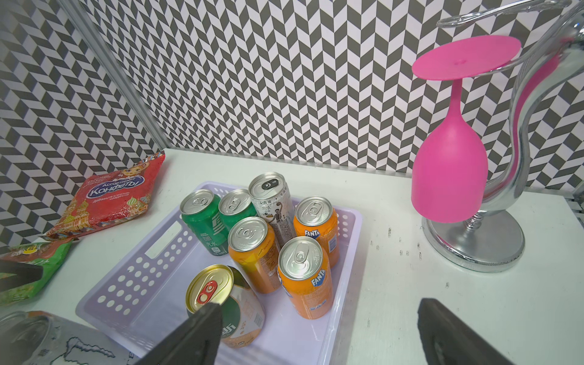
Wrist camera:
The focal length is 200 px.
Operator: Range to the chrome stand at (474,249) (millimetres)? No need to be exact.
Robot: Looking through the camera, the chrome stand at (474,249) is about 323 mm away.
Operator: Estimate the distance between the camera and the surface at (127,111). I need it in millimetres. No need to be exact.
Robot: Along the camera's viewing axis, the surface at (127,111) is 653 mm out.
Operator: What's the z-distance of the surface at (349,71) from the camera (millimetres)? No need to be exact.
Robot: Relative to the camera, the surface at (349,71) sits at a depth of 416 mm.
